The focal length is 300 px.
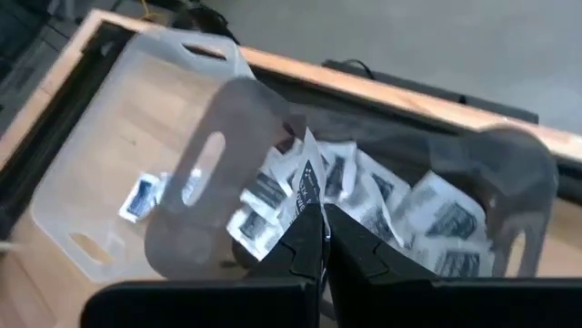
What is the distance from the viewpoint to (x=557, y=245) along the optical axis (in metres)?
0.171

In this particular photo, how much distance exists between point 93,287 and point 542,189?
0.381m

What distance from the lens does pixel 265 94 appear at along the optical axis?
217 millimetres

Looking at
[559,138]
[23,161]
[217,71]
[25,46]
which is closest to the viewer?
[559,138]

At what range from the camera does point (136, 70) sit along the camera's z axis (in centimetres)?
40.0

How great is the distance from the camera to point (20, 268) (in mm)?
358

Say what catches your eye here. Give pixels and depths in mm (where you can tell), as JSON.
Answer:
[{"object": "squarish white packet", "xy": [305, 182]}, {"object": "dark bin", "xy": [414, 150], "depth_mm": 194}]

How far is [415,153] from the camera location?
0.194 meters

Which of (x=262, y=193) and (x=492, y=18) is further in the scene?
(x=492, y=18)

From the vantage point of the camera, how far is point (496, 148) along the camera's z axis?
14.3cm

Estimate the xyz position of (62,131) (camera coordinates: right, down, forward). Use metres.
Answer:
(-0.335, -0.048, 0.415)

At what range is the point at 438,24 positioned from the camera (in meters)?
1.135

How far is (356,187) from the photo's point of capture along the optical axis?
0.203m

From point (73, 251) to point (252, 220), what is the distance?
0.449 feet

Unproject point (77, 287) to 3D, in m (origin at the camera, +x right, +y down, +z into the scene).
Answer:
(-0.234, 0.131, 0.310)

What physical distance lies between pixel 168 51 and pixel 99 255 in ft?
0.754

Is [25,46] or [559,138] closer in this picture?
[559,138]

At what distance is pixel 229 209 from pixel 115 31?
35.4 cm
